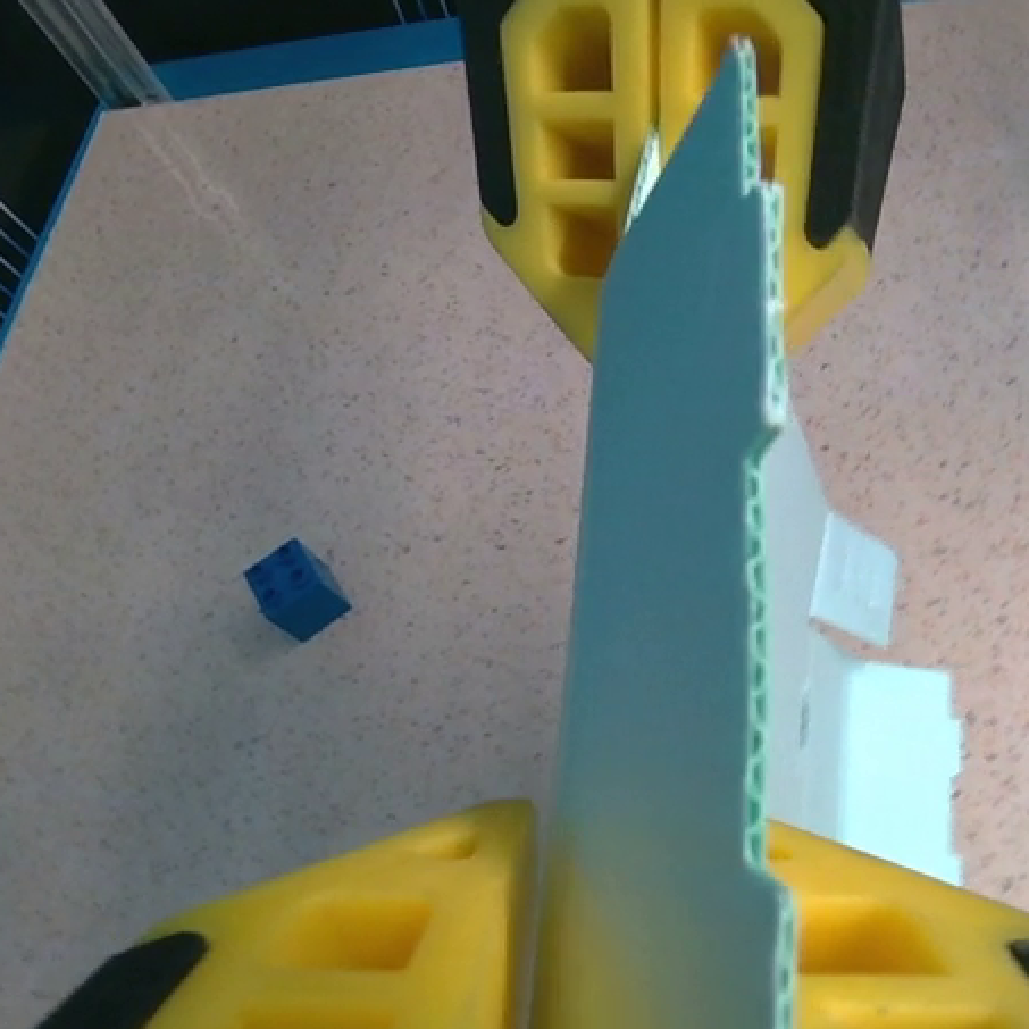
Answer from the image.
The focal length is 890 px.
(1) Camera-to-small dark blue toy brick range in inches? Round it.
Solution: 17 inches
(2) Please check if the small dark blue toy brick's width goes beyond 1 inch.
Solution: Yes
